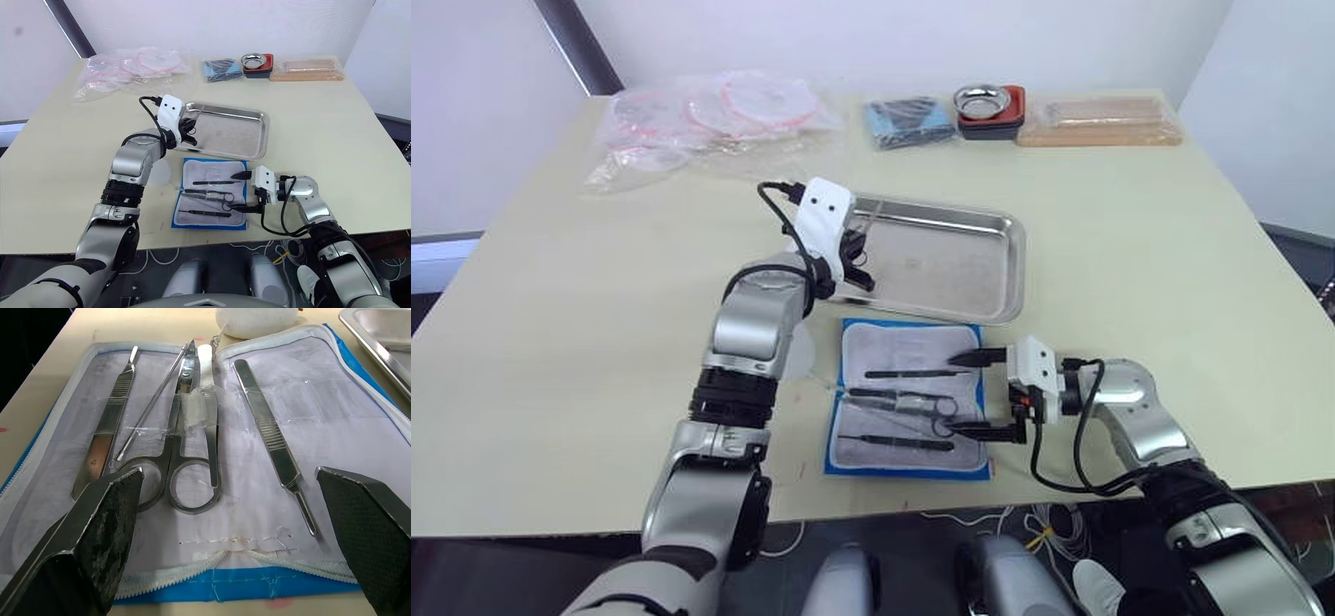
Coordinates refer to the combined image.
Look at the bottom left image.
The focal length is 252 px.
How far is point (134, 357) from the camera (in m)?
0.169
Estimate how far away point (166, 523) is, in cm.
9.4
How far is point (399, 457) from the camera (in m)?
0.108
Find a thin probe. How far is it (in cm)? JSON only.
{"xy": [151, 403], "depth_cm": 13.8}
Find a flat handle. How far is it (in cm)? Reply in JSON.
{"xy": [270, 435], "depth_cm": 11.9}
